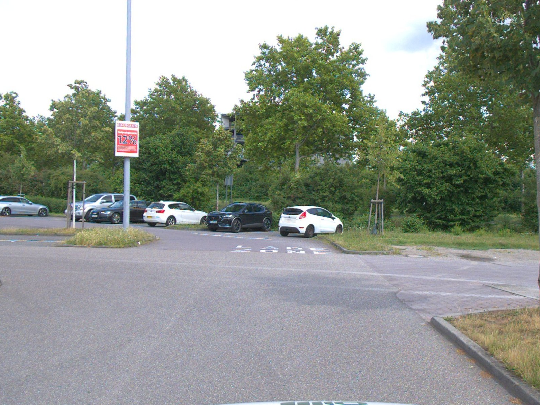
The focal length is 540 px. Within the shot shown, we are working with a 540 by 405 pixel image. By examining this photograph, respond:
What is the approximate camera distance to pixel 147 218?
31.3 metres

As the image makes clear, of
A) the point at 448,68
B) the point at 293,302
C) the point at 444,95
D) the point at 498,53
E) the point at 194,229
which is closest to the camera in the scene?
the point at 498,53

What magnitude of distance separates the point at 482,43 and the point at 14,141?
76416 mm

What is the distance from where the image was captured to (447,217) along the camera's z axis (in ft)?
99.7

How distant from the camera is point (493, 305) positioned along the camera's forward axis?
7604mm

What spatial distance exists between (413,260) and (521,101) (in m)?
8.51

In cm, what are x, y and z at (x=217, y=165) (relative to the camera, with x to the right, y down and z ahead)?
(-305, -207, 3205)

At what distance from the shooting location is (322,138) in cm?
4436

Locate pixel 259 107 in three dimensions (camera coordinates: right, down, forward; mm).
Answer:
(-902, -7948, 47958)

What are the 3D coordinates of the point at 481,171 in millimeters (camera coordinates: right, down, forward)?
(11469, -1579, 29014)

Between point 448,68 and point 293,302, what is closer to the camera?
point 448,68

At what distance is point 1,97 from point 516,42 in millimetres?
76825

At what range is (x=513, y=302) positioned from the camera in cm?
776

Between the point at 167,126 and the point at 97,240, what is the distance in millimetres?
37397

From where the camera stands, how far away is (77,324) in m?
6.67

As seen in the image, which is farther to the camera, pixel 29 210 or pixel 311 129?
pixel 311 129

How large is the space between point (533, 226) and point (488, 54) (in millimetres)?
24753

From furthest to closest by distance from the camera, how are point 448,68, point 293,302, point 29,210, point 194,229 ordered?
point 29,210 > point 194,229 > point 293,302 > point 448,68

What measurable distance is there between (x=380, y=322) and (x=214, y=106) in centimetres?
4917

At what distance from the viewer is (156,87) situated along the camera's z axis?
2179 inches

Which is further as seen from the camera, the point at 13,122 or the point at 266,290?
the point at 13,122

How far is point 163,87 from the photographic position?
5525 centimetres

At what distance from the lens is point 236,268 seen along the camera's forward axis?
1217cm
